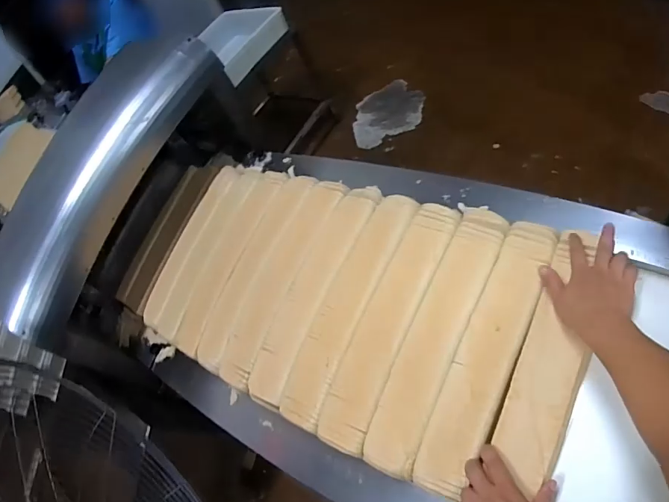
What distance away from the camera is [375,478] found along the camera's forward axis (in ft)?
1.904

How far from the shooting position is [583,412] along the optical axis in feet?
1.650

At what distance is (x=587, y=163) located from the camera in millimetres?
1639

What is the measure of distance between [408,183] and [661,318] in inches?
18.95

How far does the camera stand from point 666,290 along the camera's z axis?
0.491 m

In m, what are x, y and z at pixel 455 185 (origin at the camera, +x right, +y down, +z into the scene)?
(0.201, -0.113, 0.759)

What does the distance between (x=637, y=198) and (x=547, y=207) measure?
1.186 metres

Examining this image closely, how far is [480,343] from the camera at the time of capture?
55.1 centimetres

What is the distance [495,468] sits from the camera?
453 millimetres

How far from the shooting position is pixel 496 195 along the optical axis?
700 mm

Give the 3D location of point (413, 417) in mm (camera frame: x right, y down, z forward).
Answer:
(94, 211, 550)

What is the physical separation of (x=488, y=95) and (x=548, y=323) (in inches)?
66.08

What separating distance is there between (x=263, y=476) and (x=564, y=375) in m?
1.584

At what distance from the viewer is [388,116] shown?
2226 millimetres

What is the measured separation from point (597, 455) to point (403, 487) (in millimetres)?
264

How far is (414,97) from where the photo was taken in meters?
2.219

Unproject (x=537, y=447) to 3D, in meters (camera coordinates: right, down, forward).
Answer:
(0.223, 0.225, 0.449)
